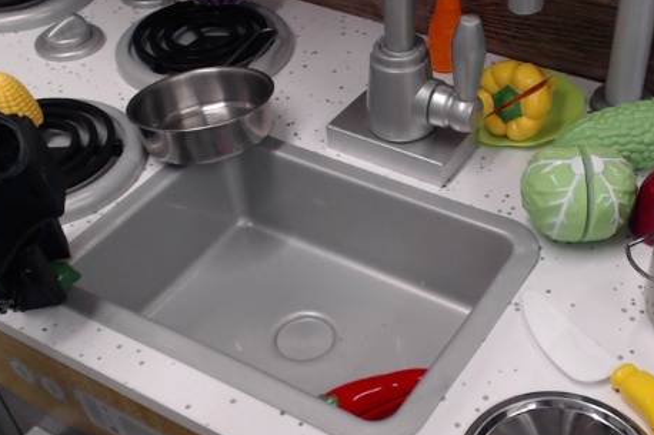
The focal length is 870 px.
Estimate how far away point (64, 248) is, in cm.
50.8
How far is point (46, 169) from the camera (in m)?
0.435
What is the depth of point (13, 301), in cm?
43.8
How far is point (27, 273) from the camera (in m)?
0.453
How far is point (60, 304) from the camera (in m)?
0.484
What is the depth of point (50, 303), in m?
0.487
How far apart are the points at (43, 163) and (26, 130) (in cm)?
1.9
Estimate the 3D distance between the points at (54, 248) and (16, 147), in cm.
10.4
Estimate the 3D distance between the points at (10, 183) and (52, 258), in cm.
9.5
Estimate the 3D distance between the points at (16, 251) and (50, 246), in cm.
5.5
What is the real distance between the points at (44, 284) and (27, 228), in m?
0.036
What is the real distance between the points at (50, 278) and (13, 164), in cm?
7.4
